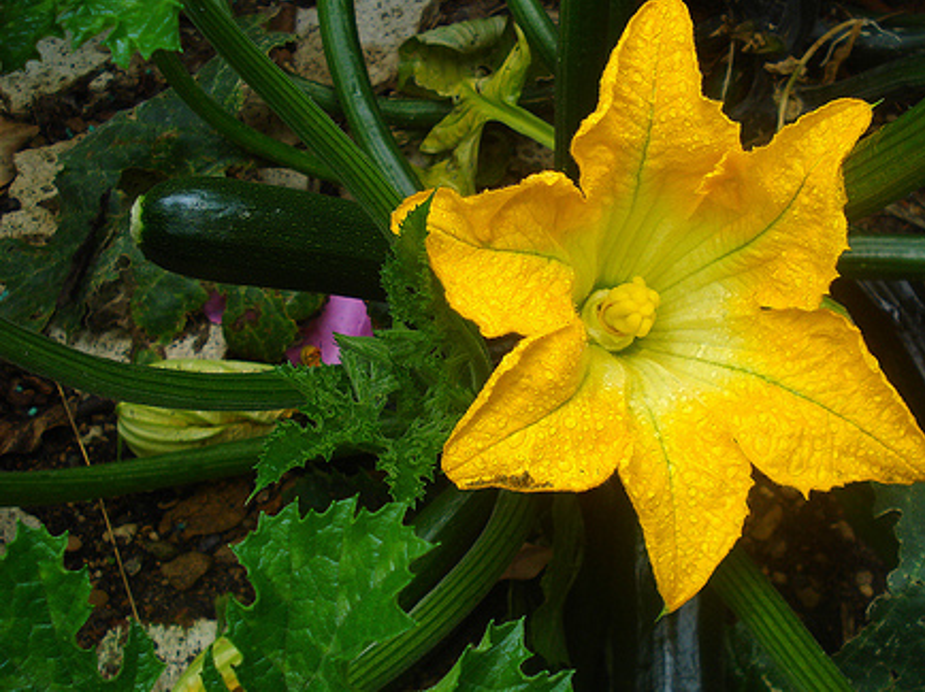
From the camera's viewpoint, the farther of the green stem at pixel (450, 595) and the green leaf at pixel (472, 92) is the green leaf.
The distance from the camera to the dark green zucchini at pixel (261, 237) is 459 mm.
The real width of the green leaf at pixel (472, 92) is roughly 57 mm.
